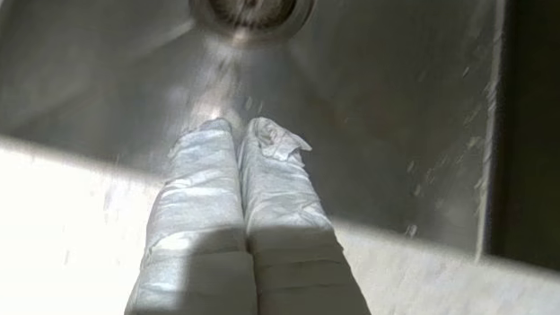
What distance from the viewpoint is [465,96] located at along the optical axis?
0.560m

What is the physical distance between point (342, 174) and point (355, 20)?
159 mm

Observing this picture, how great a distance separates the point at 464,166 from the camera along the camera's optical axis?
1.754 feet

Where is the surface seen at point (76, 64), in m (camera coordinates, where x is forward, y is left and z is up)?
(0.508, 0.186, 0.086)

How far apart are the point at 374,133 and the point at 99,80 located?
0.250 meters

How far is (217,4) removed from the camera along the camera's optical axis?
556 mm

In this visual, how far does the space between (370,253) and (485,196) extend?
0.312m

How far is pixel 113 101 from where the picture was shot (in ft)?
1.644

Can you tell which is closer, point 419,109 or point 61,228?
point 61,228

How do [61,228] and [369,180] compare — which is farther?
[369,180]

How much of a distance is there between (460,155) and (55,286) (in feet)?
1.329

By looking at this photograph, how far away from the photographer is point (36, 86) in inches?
19.43

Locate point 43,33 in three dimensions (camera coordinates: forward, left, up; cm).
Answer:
(51.4, 22.0, 11.6)

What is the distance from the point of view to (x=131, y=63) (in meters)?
0.519

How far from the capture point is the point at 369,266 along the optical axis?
9.58 inches

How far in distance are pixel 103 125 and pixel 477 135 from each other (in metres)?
0.331

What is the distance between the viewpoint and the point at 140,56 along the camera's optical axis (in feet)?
1.714

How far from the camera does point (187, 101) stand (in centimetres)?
51.3

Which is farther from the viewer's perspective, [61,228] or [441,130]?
[441,130]

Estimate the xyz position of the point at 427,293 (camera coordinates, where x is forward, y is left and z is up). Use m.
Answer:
(0.244, -0.058, -0.055)

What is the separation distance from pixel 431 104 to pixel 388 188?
0.304 feet
